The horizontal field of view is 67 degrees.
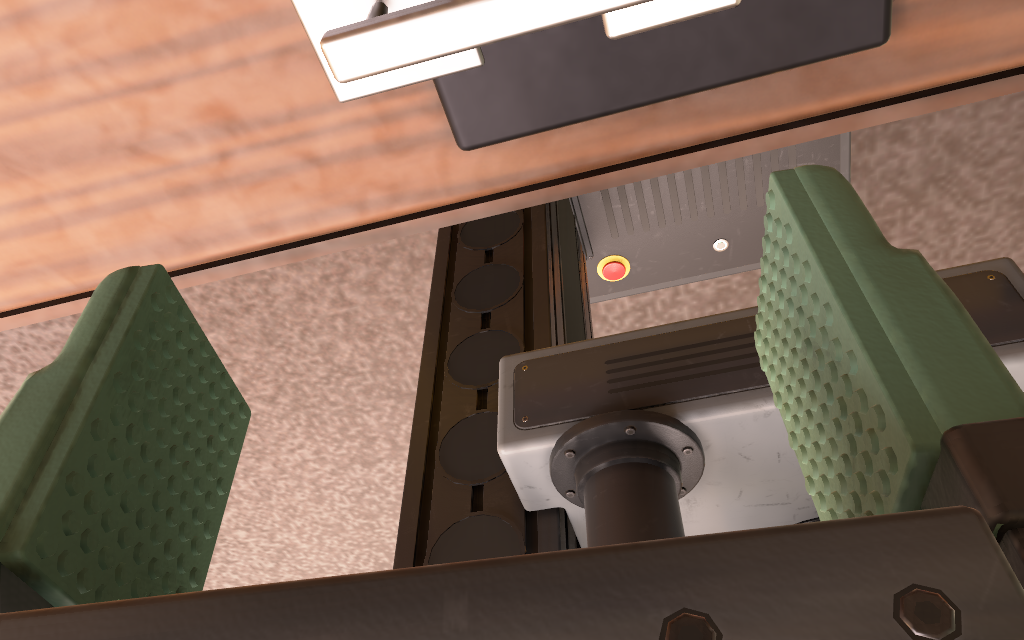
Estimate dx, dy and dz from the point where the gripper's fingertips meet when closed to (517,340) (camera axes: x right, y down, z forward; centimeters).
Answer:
(1.0, 1.9, 48.2)

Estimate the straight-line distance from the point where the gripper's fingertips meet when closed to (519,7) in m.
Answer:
0.136

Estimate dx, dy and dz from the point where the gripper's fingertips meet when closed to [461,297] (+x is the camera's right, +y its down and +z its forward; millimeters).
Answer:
(-39, -17, 543)

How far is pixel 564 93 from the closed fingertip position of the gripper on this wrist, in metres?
0.278

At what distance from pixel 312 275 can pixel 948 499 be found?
1.435 meters

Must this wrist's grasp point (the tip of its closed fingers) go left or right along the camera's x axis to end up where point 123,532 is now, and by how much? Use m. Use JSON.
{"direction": "left", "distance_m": 0.046}

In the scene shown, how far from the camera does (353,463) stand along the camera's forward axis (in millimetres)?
1831

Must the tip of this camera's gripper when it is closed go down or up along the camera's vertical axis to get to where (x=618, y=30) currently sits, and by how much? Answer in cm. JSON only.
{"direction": "up", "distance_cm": 9.1}

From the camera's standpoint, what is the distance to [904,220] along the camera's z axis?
4.437 ft

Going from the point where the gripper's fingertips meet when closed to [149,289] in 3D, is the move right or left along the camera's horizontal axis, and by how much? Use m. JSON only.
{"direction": "left", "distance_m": 0.050}

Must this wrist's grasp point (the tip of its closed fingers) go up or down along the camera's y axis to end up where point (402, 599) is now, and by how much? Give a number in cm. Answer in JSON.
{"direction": "down", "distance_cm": 2.6}

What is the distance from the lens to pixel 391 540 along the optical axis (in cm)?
205.4

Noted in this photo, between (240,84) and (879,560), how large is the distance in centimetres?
40.3

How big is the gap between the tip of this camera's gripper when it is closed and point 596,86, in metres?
0.279

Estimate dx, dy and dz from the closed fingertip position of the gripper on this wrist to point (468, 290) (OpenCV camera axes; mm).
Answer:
(-33, -24, 547)

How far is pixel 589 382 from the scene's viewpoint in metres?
0.460

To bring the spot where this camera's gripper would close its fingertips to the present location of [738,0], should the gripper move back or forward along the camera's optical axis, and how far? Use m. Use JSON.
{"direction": "forward", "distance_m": 0.110}

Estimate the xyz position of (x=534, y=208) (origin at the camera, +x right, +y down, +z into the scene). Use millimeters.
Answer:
(22, -108, 745)

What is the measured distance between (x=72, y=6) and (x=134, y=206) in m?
0.116

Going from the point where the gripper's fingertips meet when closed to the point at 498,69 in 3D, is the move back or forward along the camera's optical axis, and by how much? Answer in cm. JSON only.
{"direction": "forward", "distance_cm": 24.5}
